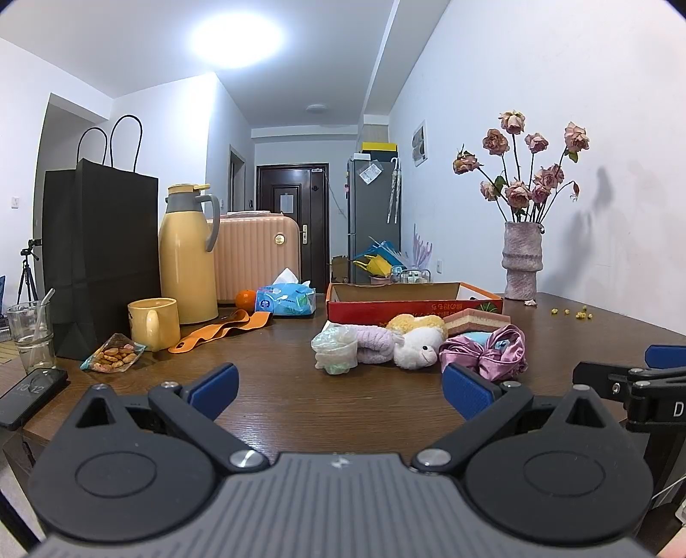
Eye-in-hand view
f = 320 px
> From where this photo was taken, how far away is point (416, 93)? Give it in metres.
2.44
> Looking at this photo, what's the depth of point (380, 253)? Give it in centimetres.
308
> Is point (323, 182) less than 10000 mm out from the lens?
Yep
